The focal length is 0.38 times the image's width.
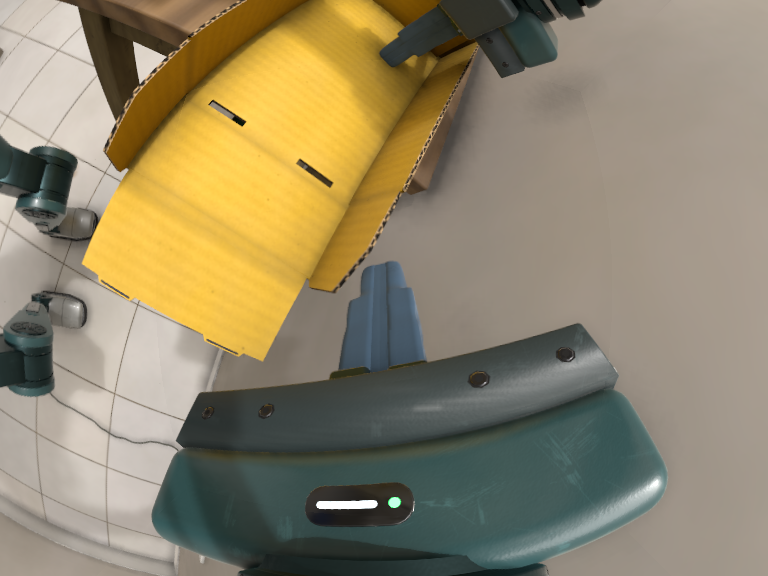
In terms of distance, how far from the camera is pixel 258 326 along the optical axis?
15.5 cm

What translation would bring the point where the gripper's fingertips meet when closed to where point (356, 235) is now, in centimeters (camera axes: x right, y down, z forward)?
(-1.6, -2.4, 0.3)

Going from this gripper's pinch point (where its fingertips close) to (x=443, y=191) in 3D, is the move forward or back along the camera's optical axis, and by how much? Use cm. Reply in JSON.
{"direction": "forward", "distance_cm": 8.0}

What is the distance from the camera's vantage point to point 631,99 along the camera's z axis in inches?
4.37

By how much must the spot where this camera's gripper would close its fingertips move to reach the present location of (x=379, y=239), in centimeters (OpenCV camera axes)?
(-0.5, -4.3, 13.0)

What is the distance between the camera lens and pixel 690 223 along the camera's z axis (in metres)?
0.07

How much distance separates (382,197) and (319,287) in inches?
2.41

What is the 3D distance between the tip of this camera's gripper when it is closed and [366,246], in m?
0.02

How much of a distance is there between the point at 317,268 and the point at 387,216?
0.178ft

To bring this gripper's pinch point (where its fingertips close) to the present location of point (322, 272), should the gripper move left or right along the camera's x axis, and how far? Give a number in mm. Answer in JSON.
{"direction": "left", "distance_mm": 36}

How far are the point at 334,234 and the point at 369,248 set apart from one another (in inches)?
1.74

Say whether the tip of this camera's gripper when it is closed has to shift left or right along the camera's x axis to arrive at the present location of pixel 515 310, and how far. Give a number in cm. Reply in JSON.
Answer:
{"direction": "right", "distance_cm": 6.7}

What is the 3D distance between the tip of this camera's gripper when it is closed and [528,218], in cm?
9.3

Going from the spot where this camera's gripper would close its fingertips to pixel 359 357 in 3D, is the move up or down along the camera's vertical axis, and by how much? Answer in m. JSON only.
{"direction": "down", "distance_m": 0.026}

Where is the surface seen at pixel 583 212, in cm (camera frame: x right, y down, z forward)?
(10.6, -4.0, 12.6)

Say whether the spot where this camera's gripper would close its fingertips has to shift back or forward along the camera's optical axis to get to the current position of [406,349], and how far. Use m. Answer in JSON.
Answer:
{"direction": "back", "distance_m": 0.064}

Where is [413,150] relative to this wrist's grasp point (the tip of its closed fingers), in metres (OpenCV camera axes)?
(0.017, -0.078, 0.008)

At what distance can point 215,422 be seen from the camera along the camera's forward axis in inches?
2.44

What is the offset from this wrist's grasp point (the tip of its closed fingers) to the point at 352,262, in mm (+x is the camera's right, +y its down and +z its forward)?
(-16, -8, -8)

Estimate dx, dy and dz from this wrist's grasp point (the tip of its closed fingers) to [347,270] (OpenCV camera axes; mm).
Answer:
(-19, -4, -8)
